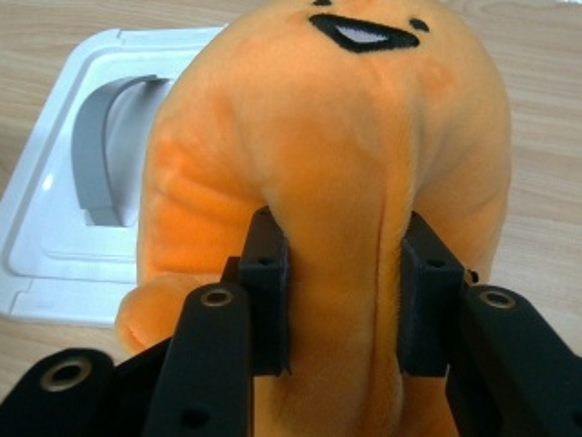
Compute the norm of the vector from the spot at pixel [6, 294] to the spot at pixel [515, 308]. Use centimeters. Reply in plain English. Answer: distance from the spot at pixel [6, 294] to the spot at pixel [515, 308] is roughly 27cm
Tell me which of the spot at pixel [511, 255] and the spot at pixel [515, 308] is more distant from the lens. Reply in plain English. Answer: Ranking the spot at pixel [511, 255] and the spot at pixel [515, 308] by depth, the farther comes out as the spot at pixel [511, 255].
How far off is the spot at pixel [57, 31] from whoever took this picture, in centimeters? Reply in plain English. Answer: The camera's distance to the spot at pixel [57, 31] comes out to 36cm.
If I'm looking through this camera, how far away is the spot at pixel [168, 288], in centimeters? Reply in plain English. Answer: The spot at pixel [168, 288] sits 11cm from the camera.
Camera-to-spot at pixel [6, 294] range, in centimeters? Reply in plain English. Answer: From the lens, the spot at pixel [6, 294] is about 24cm away.
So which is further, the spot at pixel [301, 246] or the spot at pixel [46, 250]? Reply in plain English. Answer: Checking the spot at pixel [301, 246] against the spot at pixel [46, 250], the farther from the camera turns out to be the spot at pixel [46, 250].
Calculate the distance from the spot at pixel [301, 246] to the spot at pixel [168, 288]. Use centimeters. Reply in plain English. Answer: The spot at pixel [168, 288] lies at a distance from the spot at pixel [301, 246] of about 5cm.
